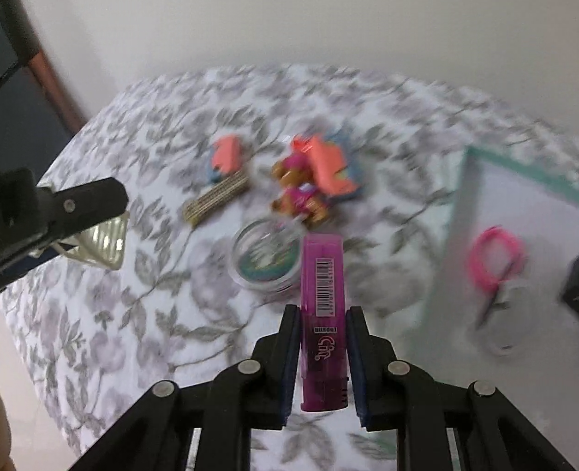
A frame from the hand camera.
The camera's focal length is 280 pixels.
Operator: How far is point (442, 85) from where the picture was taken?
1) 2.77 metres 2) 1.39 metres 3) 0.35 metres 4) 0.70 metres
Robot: 3)
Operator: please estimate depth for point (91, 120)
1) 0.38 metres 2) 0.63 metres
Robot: 2)
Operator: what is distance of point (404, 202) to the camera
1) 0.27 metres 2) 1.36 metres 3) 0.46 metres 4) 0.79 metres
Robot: 1)
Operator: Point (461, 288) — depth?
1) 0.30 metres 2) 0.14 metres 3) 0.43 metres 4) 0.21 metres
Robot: 4)
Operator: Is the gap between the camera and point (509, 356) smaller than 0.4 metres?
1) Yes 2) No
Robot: 1)
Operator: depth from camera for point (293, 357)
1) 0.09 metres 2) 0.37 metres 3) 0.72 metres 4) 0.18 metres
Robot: 1)
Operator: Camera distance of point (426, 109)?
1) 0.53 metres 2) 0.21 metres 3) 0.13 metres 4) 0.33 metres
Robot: 4)
